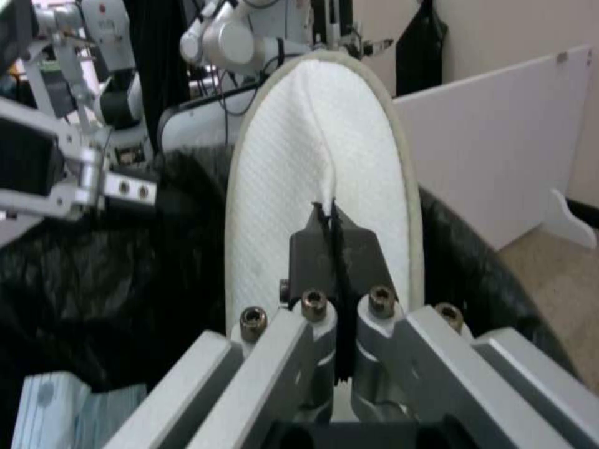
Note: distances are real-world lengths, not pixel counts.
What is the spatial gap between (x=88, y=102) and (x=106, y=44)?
0.313 metres

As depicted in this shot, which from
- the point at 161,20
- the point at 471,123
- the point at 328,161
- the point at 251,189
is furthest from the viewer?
the point at 161,20

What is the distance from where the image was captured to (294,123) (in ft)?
0.579

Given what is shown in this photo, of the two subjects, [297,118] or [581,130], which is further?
[581,130]

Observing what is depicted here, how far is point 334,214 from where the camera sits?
12.5 centimetres

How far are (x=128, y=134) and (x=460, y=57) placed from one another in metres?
1.809

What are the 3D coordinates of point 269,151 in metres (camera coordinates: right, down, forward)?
(-0.019, -0.033, 0.184)

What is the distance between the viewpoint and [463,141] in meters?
0.719

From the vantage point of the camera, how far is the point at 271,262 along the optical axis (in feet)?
0.565

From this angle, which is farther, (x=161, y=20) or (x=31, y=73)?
(x=31, y=73)

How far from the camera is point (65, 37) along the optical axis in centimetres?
189.2

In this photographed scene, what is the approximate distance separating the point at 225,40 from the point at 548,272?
0.999 m

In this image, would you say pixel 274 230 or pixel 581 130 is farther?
pixel 581 130

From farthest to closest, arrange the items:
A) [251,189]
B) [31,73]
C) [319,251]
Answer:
[31,73] > [251,189] > [319,251]

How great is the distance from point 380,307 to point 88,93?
8.220 feet

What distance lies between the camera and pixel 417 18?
53.39 inches

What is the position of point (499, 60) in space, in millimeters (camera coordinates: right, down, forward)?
(732, -454, 1116)

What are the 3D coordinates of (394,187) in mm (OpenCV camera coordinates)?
(52, -15, 170)

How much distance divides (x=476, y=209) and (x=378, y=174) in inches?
30.24

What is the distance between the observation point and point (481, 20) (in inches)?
45.25

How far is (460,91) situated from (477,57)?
2.223 ft

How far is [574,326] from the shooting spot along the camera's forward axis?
70.0cm

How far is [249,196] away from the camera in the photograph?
0.185 meters
